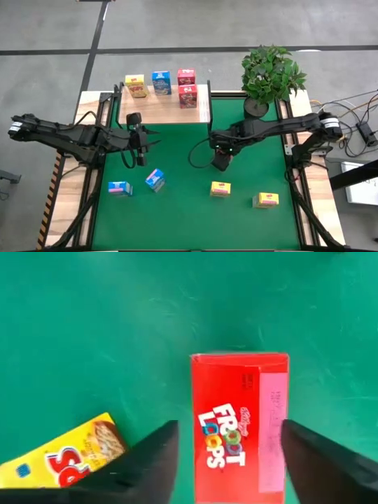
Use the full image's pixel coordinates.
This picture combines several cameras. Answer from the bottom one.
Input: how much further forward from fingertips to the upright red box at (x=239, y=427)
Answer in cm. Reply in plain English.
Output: That'd be 0.7 cm.
